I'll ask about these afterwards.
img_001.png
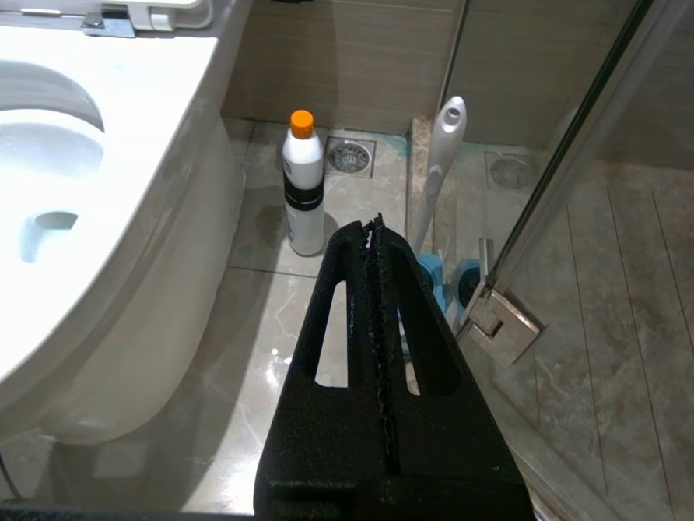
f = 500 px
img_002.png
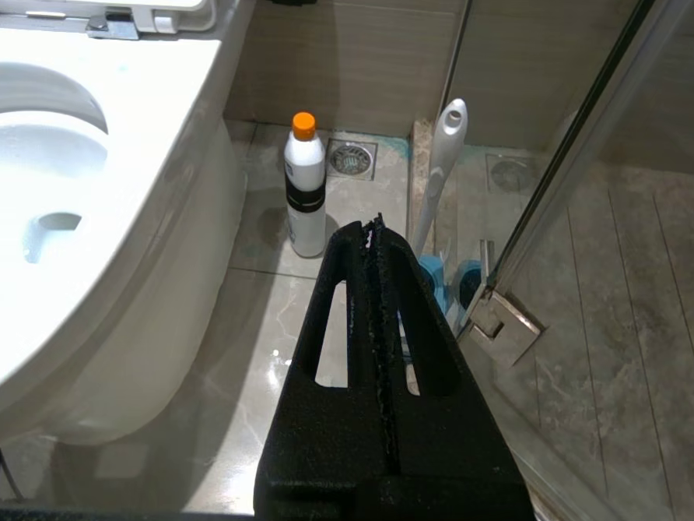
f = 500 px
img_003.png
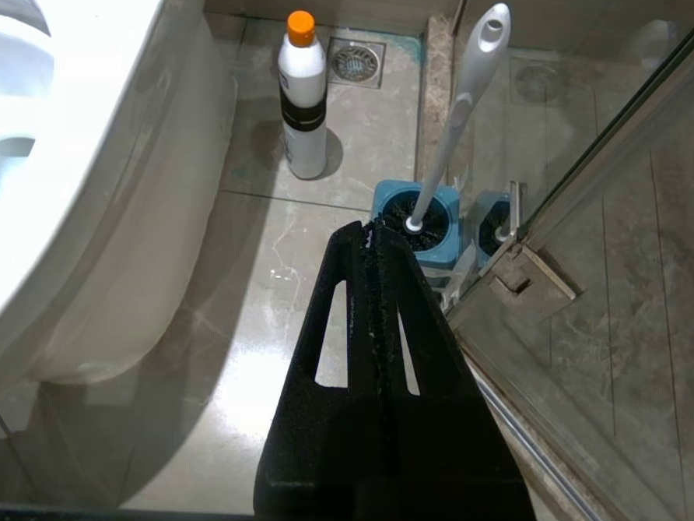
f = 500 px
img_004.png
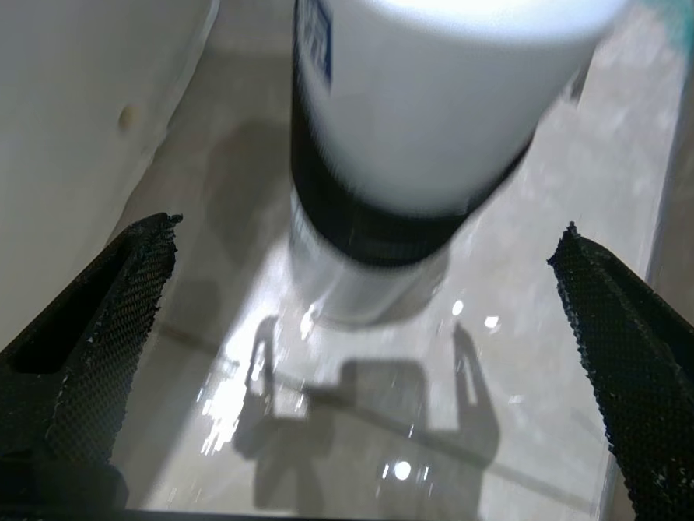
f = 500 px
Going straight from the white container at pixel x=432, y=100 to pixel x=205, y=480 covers 232 mm.
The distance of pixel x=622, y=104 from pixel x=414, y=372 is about 232 mm.
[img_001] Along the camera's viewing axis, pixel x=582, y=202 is 357 mm out.
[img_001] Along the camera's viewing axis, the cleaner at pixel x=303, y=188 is 748 mm out.
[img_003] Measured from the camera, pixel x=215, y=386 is 687 mm away.
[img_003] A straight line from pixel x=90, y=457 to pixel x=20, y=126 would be 427 mm long.
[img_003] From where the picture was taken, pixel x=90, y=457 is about 646 mm away.
